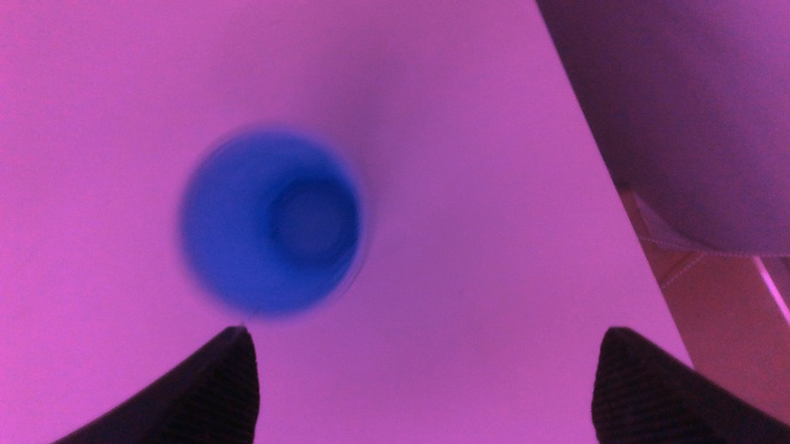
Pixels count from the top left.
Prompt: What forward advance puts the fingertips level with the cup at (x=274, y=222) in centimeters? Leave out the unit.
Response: 14.9

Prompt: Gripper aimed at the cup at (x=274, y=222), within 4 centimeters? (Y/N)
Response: N.

